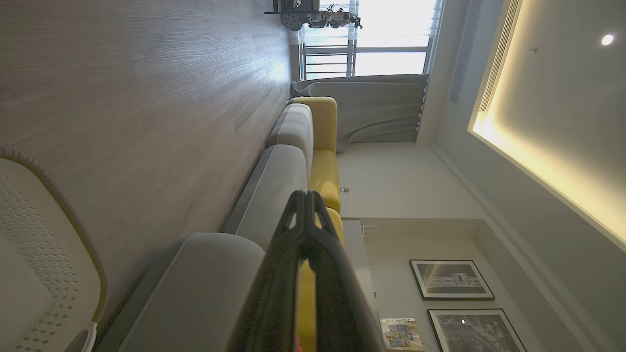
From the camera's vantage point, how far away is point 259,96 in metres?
1.834

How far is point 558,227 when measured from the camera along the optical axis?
7.016 feet

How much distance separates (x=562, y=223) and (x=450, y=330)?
1.447 metres

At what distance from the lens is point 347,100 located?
378.2cm

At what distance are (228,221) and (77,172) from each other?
2.644 feet

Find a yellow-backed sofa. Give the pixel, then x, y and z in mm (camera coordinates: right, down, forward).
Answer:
[323,161], at (141, -87, 2879)

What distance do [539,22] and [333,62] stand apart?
2527 millimetres

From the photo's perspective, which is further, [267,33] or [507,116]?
[507,116]

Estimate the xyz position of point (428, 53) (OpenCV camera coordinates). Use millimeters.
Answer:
(1897, -1865, 3827)

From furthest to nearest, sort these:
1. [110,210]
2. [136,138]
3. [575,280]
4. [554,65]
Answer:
1. [554,65]
2. [575,280]
3. [136,138]
4. [110,210]

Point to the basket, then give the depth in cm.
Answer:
(47, 235), 31.1 cm

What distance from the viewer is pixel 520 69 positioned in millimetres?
2724

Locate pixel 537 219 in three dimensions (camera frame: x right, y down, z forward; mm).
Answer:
(2312, 521, 2357)

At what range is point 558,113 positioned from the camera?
7.547 ft

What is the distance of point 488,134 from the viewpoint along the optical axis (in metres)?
3.252

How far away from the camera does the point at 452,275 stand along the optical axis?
7.822ft

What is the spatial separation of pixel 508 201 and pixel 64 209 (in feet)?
11.818

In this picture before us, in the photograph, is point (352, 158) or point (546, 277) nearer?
point (546, 277)

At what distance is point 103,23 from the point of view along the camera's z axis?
515mm
